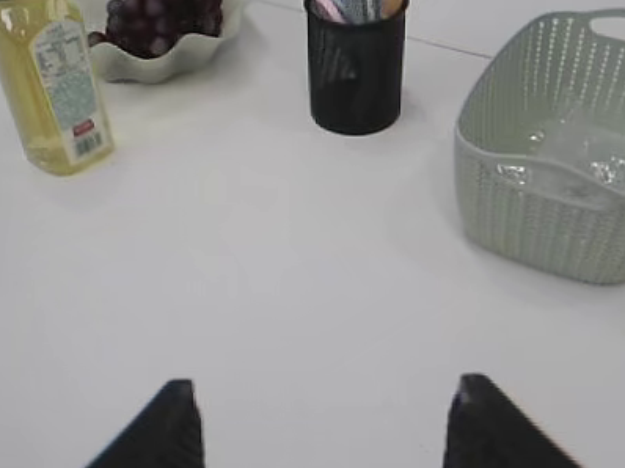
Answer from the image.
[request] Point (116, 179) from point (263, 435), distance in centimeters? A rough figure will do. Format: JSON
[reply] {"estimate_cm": 27}
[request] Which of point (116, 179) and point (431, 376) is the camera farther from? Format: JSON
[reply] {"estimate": "point (116, 179)"}
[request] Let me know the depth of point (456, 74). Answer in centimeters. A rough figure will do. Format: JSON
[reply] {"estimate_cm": 71}
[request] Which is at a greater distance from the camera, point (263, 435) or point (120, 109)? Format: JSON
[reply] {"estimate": "point (120, 109)"}
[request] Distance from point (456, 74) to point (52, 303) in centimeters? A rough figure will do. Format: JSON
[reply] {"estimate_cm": 41}
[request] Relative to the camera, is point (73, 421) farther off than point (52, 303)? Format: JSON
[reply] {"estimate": false}
